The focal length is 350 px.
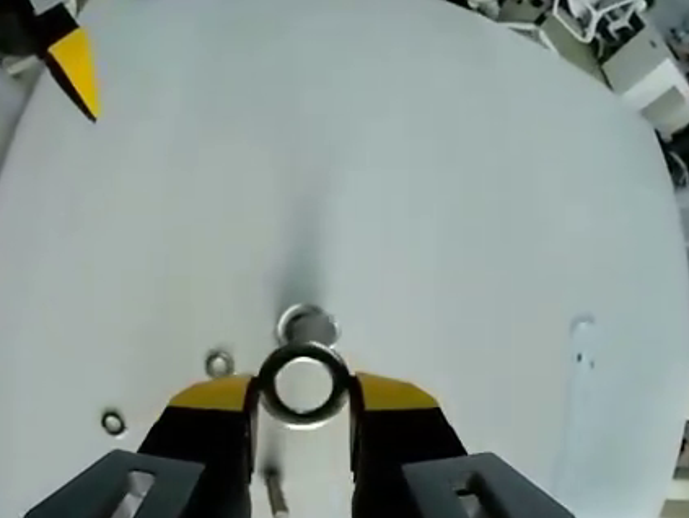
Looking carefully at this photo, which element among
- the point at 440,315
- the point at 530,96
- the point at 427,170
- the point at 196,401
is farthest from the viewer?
the point at 530,96

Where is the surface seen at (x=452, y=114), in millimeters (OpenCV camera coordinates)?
(114, -143, 320)

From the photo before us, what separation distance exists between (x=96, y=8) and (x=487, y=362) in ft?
1.753

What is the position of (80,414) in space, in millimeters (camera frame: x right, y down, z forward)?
(-174, 115, 169)

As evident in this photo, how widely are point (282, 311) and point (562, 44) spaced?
2.672 meters

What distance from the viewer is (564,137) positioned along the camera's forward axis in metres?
0.382

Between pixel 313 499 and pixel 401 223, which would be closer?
pixel 313 499

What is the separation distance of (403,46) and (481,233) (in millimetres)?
219

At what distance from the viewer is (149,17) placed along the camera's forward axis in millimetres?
246

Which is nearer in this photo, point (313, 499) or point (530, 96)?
point (313, 499)

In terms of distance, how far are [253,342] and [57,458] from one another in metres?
0.182

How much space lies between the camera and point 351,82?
292mm

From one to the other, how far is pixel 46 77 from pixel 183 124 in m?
0.171

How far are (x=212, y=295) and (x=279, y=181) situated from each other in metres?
0.097

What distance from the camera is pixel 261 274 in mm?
230

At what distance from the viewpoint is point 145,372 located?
19.2 centimetres

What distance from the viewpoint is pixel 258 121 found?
10.02 inches

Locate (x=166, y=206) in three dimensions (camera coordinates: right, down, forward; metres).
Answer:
(-0.125, -0.036, 0.219)

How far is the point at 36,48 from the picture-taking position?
0.090 m

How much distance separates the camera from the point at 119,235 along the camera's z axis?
20.4 cm

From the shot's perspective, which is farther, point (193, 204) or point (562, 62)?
point (562, 62)

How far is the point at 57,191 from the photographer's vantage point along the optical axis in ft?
0.633

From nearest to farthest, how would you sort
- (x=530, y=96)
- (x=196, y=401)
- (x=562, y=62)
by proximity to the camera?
1. (x=196, y=401)
2. (x=530, y=96)
3. (x=562, y=62)
